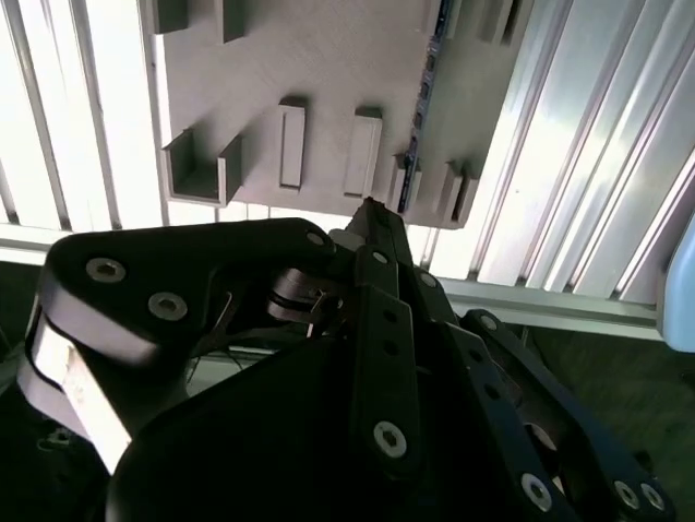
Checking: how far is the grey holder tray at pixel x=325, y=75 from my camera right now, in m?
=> 0.258 m
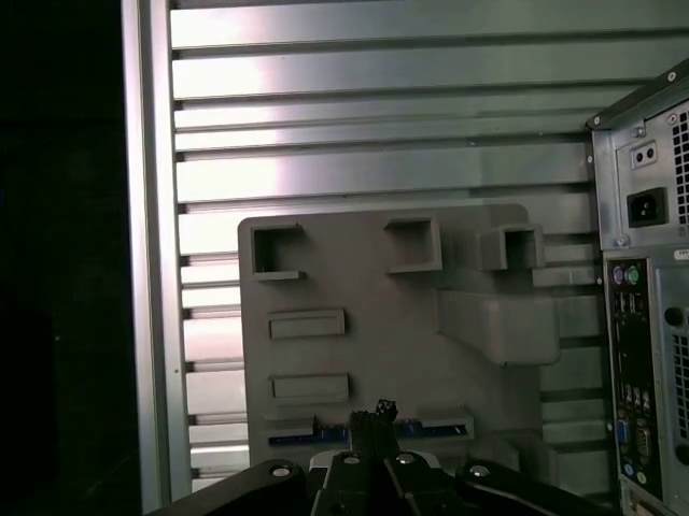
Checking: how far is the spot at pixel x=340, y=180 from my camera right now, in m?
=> 0.324 m
